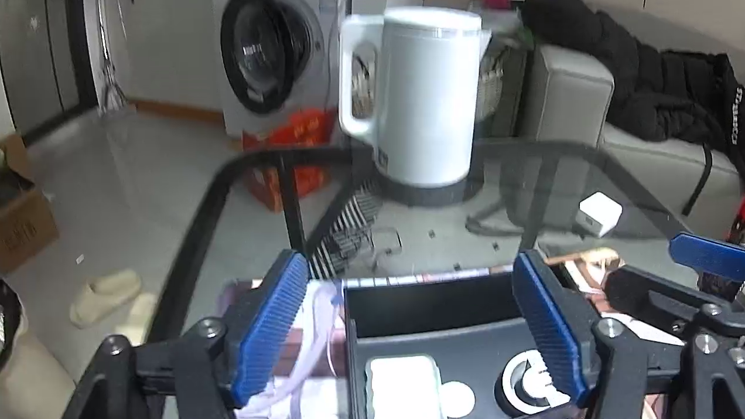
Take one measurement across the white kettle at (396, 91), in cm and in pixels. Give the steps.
Actual span ≈ 18.5 cm
Edges: (339, 83), (475, 104)
Span in the image = √((475 − 339)² + (104 − 83)²) = 138 px
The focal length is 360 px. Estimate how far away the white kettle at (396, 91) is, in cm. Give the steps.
Distance = focal length × actual span / span in the image = 360 × 18.5 / 138 = 48.3 cm
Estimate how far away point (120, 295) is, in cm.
66.1
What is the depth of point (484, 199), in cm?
47.1
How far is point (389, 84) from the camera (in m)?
0.458
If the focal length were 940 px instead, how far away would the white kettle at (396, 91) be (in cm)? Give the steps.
Distance = focal length × actual span / span in the image = 940 × 18.5 / 138 = 126.0 cm
